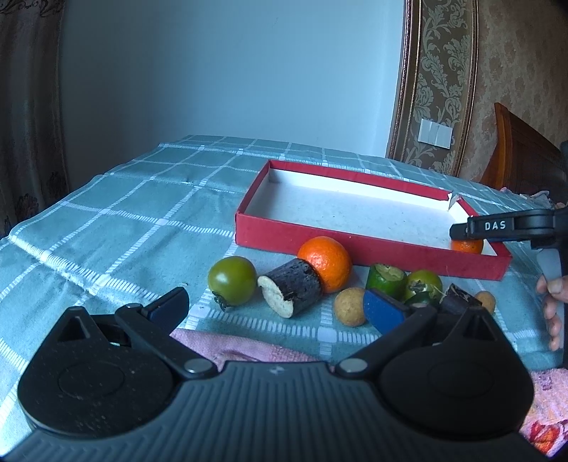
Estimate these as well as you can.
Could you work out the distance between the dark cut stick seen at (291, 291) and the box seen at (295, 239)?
The distance is about 7.2 cm.
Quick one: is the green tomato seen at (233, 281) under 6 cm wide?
yep
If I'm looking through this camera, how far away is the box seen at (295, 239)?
23.1 cm.
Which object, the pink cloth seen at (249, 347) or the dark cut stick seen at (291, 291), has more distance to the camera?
The dark cut stick, it's more distant.
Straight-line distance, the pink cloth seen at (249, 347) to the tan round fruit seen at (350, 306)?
Estimated: 7.3 cm.
